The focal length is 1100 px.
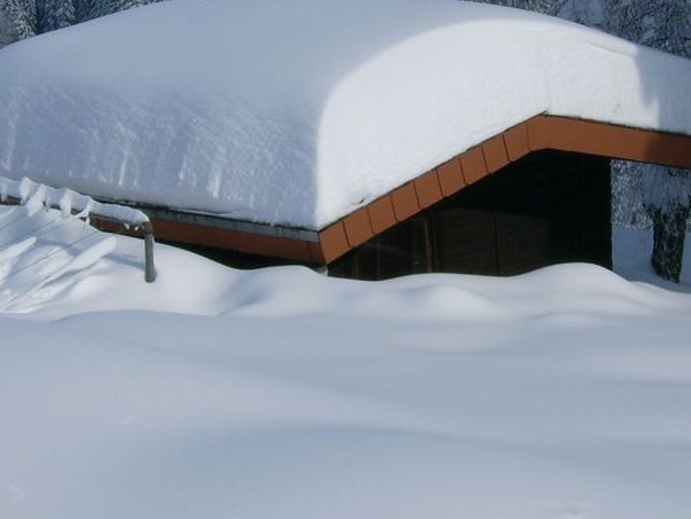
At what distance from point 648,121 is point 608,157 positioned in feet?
1.48

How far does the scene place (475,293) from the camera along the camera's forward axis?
7375mm

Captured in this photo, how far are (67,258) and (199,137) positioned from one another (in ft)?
4.15

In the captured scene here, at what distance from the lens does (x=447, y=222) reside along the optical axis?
9.56 metres

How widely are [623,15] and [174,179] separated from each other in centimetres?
521

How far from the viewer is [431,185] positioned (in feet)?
25.2

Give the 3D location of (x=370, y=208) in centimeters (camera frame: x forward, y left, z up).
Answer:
(736, -17, 34)

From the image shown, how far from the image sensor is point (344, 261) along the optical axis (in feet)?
29.1

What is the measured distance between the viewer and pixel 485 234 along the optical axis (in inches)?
390

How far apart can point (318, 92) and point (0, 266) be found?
2439 millimetres

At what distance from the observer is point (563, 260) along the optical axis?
10.6 meters

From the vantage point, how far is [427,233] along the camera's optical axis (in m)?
9.41

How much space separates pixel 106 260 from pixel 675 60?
17.0ft

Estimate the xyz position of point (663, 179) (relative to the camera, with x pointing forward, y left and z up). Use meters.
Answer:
(10.62, -3.10, 0.77)

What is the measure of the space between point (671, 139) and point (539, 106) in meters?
1.63

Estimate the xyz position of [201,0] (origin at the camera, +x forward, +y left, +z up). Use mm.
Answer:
(10757, 1419, 2542)

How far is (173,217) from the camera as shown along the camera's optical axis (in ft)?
25.9

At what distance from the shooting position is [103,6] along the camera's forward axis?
75.4 m
